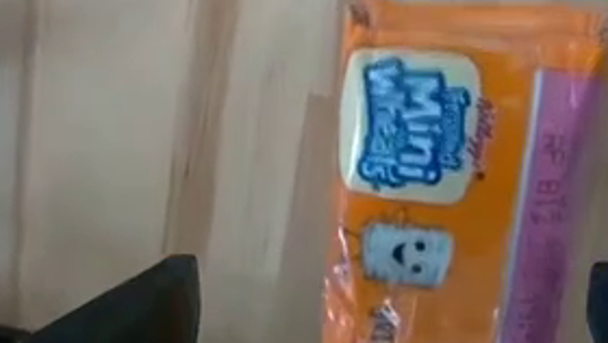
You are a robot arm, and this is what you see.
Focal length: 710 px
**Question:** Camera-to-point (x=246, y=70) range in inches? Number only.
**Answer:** 9

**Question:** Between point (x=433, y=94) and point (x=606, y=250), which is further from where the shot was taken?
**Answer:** point (x=606, y=250)

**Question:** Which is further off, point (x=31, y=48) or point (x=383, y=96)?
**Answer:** point (x=31, y=48)

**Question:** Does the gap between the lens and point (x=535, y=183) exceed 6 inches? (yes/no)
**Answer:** no

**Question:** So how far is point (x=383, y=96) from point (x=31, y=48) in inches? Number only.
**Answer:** 7

